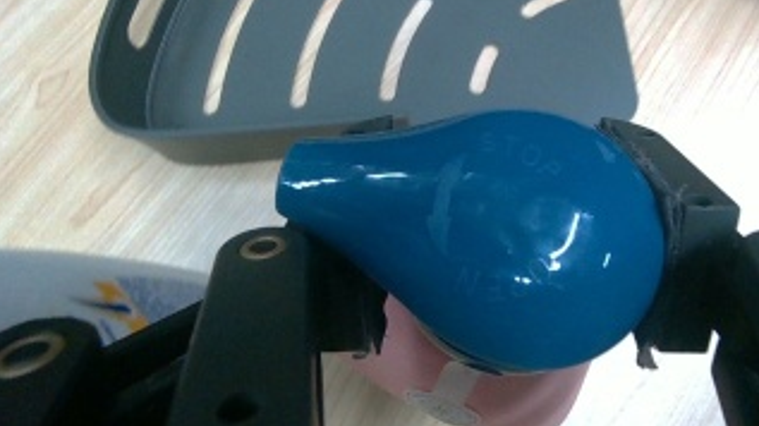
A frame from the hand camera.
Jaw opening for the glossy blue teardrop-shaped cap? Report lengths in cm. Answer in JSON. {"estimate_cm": 4.7}
